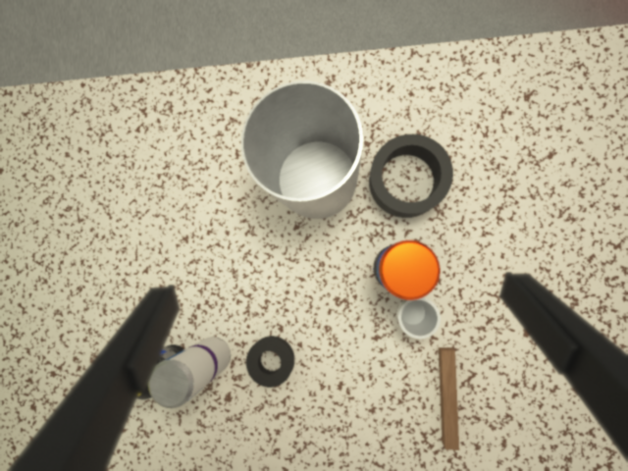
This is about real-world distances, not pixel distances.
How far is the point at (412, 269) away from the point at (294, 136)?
0.24 metres
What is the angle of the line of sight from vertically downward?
7 degrees
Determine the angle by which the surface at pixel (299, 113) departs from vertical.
1 degree
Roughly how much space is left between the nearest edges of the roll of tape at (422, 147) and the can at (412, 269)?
0.04 metres
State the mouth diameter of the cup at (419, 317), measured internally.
0.04 metres
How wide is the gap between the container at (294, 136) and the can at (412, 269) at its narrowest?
0.08 metres
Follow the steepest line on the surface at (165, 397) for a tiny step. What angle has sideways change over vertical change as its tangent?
90 degrees
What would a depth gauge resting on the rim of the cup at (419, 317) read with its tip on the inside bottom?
0.05 metres
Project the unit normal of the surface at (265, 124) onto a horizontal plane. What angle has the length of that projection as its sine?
90 degrees
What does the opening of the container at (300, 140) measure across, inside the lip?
0.12 metres
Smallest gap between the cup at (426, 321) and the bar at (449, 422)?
0.04 metres
